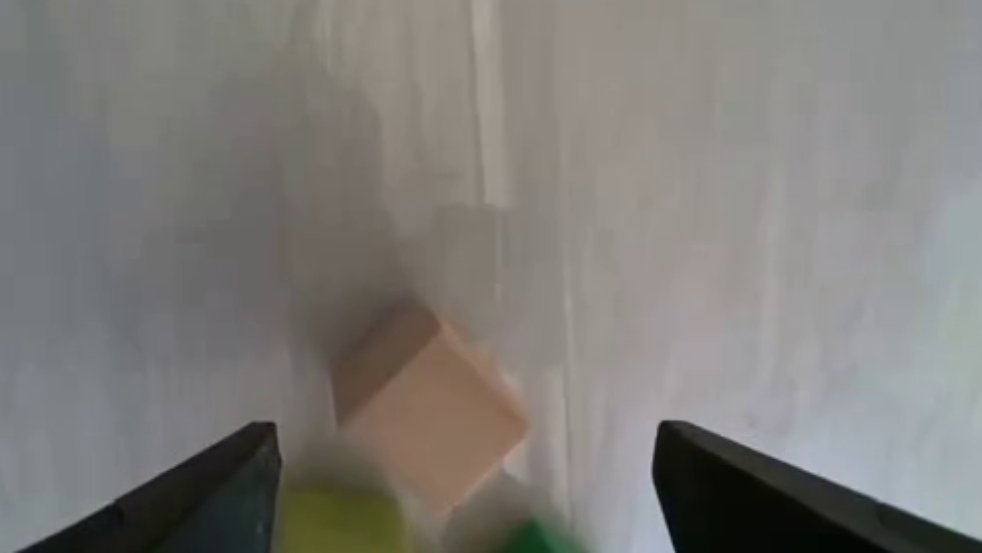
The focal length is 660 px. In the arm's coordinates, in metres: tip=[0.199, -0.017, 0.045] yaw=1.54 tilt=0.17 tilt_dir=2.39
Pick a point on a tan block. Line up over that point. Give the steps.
Tan block: pixel (430, 411)
Where the gripper would land: (434, 412)
Gap right in the image ~ -0.001 m
Gap up in the image ~ 0.000 m
Image right, in the arm's axes = (cos(yaw), sin(yaw)) = (cos(1.54), sin(1.54)) = (0.031, 1.000)
Image up, in the arm's axes = (-sin(yaw), cos(yaw)) = (-1.000, 0.031)
Move = gap right * image right + gap up * image up = -0.001 * (0.031, 1.000) + 0.000 * (-1.000, 0.031) = (0.000, -0.001) m
New position = tip + move = (0.199, -0.017) + (0.000, -0.001) = (0.199, -0.018) m
Distance to move = sqrt(0.000**2 + (-0.001)**2) = 0.001 m
Lined up before the move (within 0.02 m)? 0.001 < 0.02, so yes
